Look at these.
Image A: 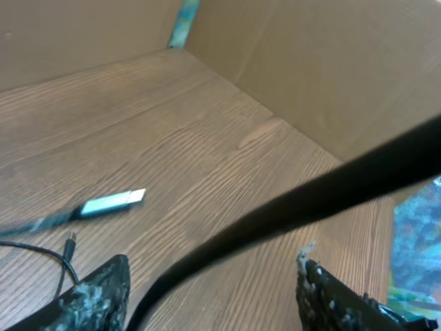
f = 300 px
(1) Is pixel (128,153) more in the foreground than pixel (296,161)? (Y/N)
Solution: Y
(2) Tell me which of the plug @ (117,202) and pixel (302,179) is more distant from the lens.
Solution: pixel (302,179)
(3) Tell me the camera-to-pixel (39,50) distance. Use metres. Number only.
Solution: 0.558
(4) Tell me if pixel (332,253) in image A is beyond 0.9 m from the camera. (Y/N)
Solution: N
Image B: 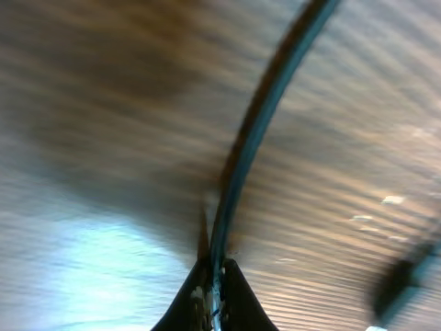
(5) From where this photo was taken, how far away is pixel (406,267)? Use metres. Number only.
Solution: 0.112
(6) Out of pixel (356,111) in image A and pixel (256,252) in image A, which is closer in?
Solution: pixel (256,252) in image A
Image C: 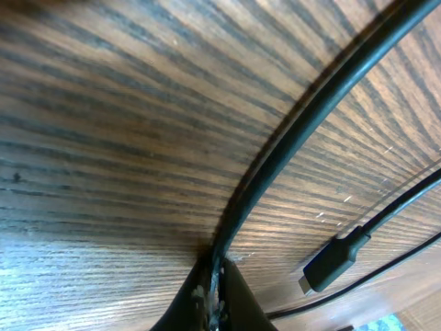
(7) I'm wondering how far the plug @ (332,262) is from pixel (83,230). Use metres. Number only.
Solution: 0.103
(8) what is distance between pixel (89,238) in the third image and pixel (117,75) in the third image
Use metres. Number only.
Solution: 0.040
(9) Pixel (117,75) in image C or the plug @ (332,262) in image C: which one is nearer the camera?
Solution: pixel (117,75) in image C
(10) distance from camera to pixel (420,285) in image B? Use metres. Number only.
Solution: 0.120
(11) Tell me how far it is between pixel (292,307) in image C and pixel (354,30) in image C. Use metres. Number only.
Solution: 0.198
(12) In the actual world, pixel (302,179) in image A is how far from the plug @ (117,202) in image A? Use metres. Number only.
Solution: 0.454
